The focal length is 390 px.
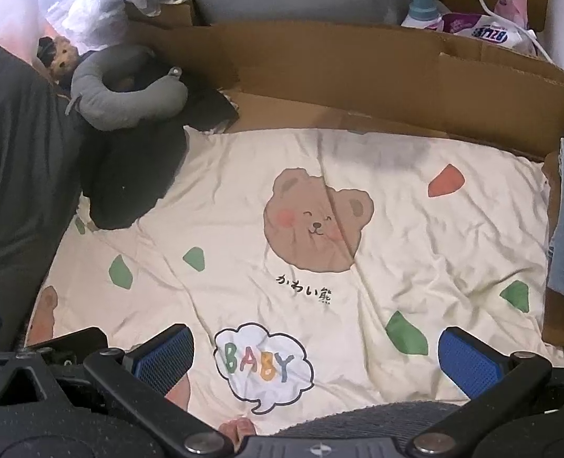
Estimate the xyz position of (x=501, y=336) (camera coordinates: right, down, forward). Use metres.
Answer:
(0.315, 0.157, 0.485)

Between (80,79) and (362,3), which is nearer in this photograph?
(362,3)

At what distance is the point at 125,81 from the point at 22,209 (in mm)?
401

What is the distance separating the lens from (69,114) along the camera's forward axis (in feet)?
2.522

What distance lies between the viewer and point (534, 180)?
1.918ft

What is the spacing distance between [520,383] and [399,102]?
74.8cm

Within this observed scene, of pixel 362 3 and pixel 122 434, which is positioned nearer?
pixel 122 434

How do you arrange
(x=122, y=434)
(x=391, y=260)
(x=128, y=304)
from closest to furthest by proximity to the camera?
(x=122, y=434) → (x=391, y=260) → (x=128, y=304)

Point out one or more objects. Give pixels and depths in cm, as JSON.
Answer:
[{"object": "sheet", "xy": [380, 223], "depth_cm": 65.7}, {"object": "black garment", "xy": [133, 176], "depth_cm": 79.3}, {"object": "neck pillow", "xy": [127, 99], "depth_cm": 79.0}]

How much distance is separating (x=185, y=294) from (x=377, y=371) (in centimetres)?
36.5

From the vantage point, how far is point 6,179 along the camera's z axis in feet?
2.292

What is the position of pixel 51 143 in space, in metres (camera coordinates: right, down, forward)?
(-0.535, -0.196, 0.768)

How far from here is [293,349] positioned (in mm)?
584

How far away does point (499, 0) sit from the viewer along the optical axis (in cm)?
62.9

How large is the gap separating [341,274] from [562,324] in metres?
0.359

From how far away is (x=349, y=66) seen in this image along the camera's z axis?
722mm

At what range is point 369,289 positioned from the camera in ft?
1.956

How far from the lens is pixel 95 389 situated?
0.253ft
